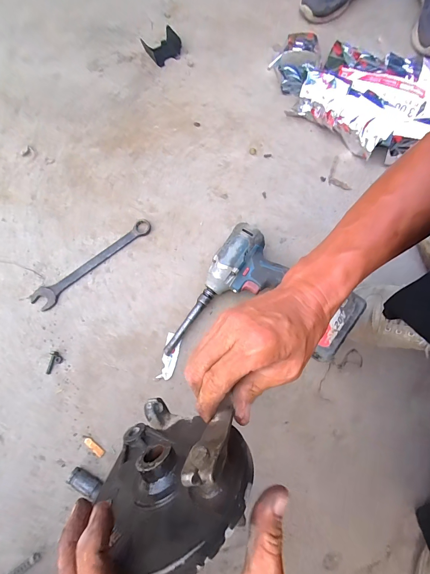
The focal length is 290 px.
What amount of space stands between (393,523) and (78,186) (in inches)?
31.10

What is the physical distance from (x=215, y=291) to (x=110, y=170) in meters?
0.341

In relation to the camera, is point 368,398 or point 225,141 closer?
point 368,398

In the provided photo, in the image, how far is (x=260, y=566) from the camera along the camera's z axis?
179 millimetres

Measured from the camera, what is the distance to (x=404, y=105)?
0.594m

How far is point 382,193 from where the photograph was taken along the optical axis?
0.288 meters

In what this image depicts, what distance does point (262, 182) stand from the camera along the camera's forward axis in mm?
603

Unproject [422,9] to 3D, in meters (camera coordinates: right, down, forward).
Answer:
(0.480, -0.641, 0.681)

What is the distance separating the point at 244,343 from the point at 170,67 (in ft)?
2.354

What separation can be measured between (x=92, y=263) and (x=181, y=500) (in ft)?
1.445

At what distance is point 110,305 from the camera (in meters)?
0.524

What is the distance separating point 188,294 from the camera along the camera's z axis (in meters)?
0.535

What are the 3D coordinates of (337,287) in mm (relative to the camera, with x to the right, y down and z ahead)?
(110, 0, 266)

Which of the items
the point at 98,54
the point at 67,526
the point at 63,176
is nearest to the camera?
the point at 67,526

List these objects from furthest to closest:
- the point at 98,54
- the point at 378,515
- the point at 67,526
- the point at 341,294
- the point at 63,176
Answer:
1. the point at 98,54
2. the point at 63,176
3. the point at 378,515
4. the point at 341,294
5. the point at 67,526

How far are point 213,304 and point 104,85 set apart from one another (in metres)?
0.546

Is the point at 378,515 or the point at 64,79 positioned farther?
the point at 64,79

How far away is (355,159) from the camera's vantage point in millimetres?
608

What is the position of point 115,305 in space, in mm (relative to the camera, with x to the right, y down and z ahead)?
(-177, 33, 524)

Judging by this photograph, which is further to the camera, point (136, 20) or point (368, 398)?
point (136, 20)

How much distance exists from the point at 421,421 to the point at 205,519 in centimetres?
45.1

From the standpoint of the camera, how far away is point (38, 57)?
2.156ft

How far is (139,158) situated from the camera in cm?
60.3
